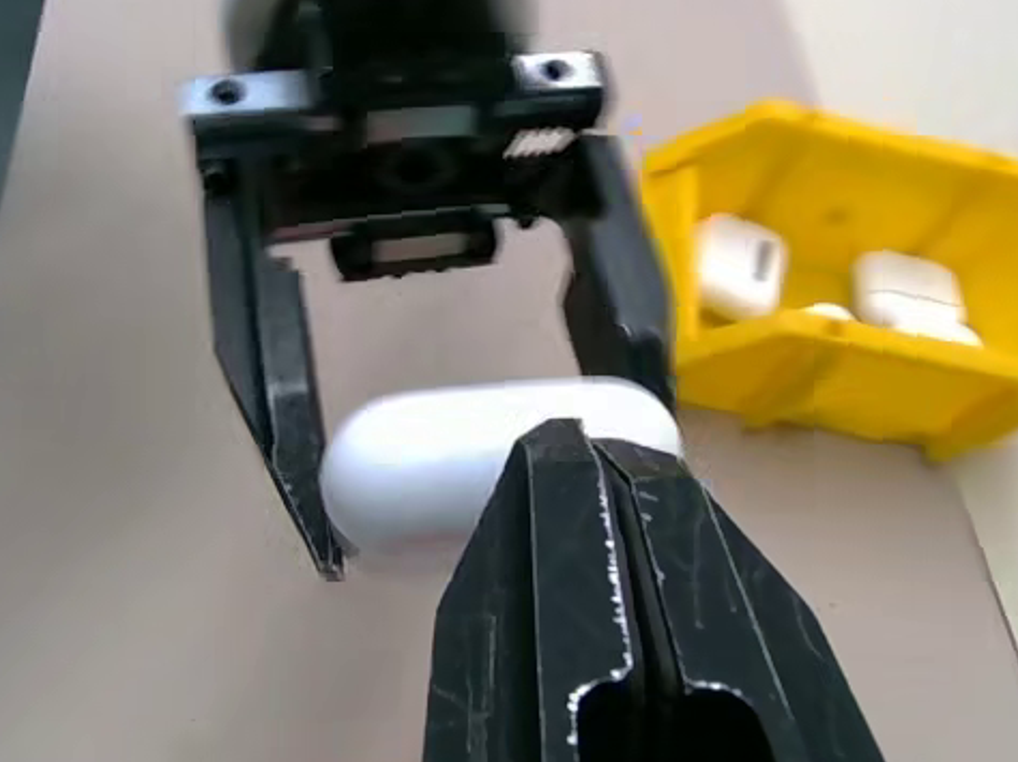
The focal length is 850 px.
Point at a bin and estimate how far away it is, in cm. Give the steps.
Pixel: (847, 189)
Opposite edges: (857, 434), (909, 138)
Size in the image = √((909 − 857)² + (434 − 138)²) = 301 px
Physical size ≈ 12.9 cm
Depth = focal length × physical size ÷ size in the image = 850 × 12.9 ÷ 301 = 36.4 cm
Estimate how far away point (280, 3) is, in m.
0.158
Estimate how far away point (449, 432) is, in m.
0.113
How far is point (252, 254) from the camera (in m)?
0.152
